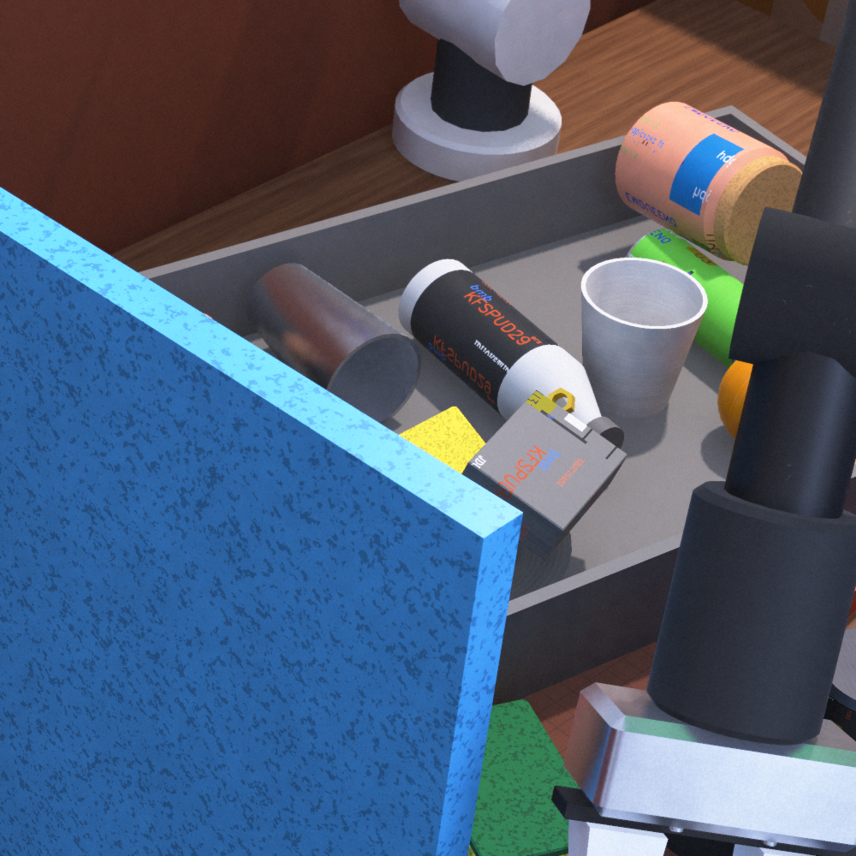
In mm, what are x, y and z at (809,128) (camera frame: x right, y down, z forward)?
(319, -250, 2049)

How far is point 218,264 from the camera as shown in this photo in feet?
5.458

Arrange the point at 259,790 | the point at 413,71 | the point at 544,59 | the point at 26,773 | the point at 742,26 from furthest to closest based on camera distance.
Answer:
1. the point at 742,26
2. the point at 413,71
3. the point at 544,59
4. the point at 26,773
5. the point at 259,790

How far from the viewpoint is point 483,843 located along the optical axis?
1.309 metres

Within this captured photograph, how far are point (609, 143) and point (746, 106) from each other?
0.268 metres

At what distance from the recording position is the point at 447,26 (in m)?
1.869

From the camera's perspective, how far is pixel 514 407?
63.95 inches

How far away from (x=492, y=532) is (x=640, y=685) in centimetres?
69.8

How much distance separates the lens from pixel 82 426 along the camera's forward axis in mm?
919

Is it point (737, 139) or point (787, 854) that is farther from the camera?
point (737, 139)

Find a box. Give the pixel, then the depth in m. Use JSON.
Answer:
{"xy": [545, 470], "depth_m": 1.492}

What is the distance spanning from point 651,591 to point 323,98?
2.055 feet

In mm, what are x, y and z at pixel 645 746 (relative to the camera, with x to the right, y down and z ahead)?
(72, 106, 815)

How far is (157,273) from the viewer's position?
1639 mm

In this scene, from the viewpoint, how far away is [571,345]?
1749 mm

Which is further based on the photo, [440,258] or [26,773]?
[440,258]

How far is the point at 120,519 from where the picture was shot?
0.926 m

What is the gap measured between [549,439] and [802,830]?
2.277 ft
